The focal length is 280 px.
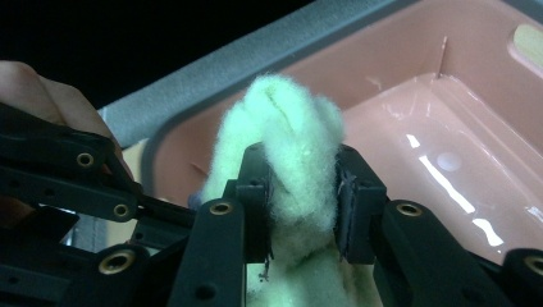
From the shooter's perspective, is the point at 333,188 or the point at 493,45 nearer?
the point at 333,188

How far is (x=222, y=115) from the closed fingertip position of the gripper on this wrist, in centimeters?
12.7

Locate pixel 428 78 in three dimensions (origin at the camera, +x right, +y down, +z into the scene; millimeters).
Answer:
(141, -67, 249)

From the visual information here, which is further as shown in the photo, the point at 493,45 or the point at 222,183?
the point at 493,45

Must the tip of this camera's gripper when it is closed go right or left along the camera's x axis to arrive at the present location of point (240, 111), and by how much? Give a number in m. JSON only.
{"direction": "left", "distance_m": 0.019}

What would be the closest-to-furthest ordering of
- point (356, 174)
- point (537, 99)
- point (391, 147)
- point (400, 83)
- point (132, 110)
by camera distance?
1. point (356, 174)
2. point (537, 99)
3. point (391, 147)
4. point (400, 83)
5. point (132, 110)

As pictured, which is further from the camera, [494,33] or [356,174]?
[494,33]

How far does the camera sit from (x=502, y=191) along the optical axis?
0.191 metres

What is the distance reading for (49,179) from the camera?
0.317 ft

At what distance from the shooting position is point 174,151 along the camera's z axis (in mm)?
228

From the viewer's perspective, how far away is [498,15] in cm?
17.8

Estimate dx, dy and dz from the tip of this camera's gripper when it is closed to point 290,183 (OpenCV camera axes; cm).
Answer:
(-0.3, 0.2, -3.1)

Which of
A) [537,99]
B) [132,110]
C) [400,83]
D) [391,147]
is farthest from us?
[132,110]

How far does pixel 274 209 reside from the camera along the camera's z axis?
8.3 cm

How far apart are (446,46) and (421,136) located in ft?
0.244

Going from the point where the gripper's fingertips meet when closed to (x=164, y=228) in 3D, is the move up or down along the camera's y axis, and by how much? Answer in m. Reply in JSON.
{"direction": "down", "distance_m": 0.019}

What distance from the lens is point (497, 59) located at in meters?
0.192

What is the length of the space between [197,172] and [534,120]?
10.05 inches

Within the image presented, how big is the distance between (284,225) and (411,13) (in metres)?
0.197

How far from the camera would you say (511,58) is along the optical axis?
182mm

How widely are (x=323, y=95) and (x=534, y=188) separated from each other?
160mm

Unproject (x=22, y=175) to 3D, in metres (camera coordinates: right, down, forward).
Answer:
(-0.085, 0.008, 0.094)

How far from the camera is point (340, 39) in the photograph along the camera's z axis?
204 mm

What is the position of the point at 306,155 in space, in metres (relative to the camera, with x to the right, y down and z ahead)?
(0.010, 0.001, 0.082)

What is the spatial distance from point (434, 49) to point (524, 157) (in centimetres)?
10.5

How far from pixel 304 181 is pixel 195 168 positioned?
186mm

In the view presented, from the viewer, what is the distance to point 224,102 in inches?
8.52
